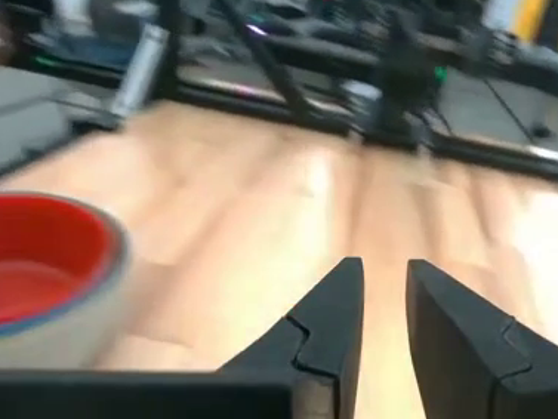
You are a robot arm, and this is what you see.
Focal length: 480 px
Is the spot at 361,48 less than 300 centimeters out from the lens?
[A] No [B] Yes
B
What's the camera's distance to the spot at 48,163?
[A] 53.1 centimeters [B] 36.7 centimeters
A
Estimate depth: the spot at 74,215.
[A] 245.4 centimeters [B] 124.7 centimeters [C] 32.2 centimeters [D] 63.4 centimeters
C
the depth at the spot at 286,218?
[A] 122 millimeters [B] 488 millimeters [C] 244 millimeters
B
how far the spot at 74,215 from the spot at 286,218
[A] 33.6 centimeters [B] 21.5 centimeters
B
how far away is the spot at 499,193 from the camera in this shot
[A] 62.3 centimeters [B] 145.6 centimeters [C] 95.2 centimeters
A
